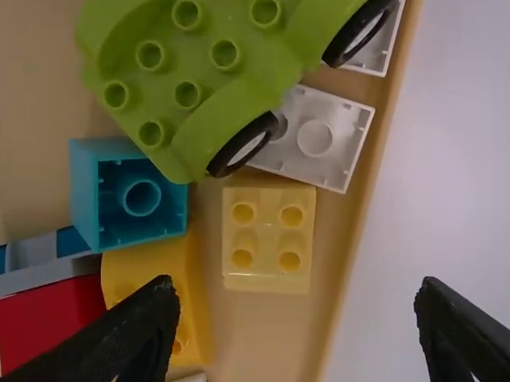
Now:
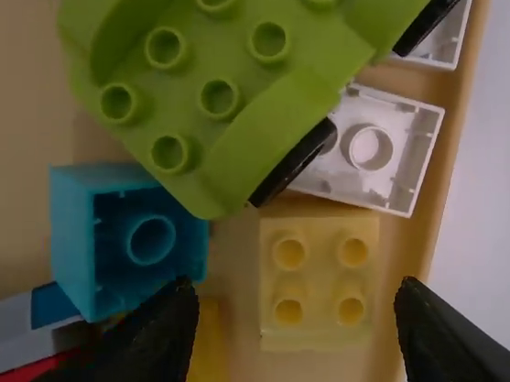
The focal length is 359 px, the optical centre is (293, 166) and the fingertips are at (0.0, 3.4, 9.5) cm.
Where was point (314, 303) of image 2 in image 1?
[262, 253]
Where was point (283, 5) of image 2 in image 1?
[237, 27]
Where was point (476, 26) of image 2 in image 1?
[404, 42]
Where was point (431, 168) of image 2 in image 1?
[363, 155]
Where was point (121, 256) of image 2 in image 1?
[119, 207]
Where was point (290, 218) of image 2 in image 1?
[244, 188]
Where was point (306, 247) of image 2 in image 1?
[255, 210]
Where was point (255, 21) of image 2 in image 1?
[215, 39]
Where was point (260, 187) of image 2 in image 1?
[212, 161]
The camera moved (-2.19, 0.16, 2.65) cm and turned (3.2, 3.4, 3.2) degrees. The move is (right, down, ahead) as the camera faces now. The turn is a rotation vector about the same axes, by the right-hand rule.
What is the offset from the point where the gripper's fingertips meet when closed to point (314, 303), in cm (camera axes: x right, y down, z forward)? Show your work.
Same point in image 1: (262, 253)
Lens distortion: small
Corrected for the turn = (262, 253) rotated by (-3.2, -3.4, -3.2) degrees = (245, 277)
Parallax in x = 245 − 314 = -69 px
Pixels from centre = 245 − 293 = -48 px
Depth = (focal length × move right − pixels from centre × move ahead) ÷ parallax = (359 × (-2.19) − (-48) × 2.65) ÷ (-69) = (-786.21 − (-127.2)) ÷ (-69) = -659.01 ÷ (-69) = 9.6 cm
Right of the camera = (x − centre x) × depth ÷ focal length = (314 − 293) × 9.6 ÷ 359 = 0.6 cm
Down from the camera = (y − centre y) × depth ÷ focal length = (303 − 166) × 9.6 ÷ 359 = 3.7 cm
Offset = (right, down, depth) − fingertips = (0.6, 3.7, 9.6) − (0.0, 3.4, 9.5) = (0.6, 0.3, 0.1) cm
Between the fingers? yes
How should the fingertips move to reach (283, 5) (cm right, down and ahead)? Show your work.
Same point in image 1: (237, 27)
Lens distortion: small
Corrected for the turn = (237, 27) rotated by (-3.2, -3.4, -3.2) degrees = (209, 52)
Parallax in x = 209 − 283 = -74 px
Pixels from centre = 209 − 293 = -84 px
Depth = (focal length × move right − pixels from centre × move ahead) ÷ parallax = (359 × (-2.19) − (-84) × 2.65) ÷ (-74) = (-786.21 − (-222.6)) ÷ (-74) = -563.61 ÷ (-74) = 7.6 cm
Right of the camera = (x − centre x) × depth ÷ focal length = (283 − 293) × 7.6 ÷ 359 = -0.2 cm
Down from the camera = (y − centre y) × depth ÷ focal length = (5 − 166) × 7.6 ÷ 359 = -3.4 cm
Offset = (right, down, depth) − fingertips = (-0.2, -3.4, 7.6) − (0.0, 3.4, 9.5) = (-0.2, -6.8, -1.9) cm
Between the fingers? no
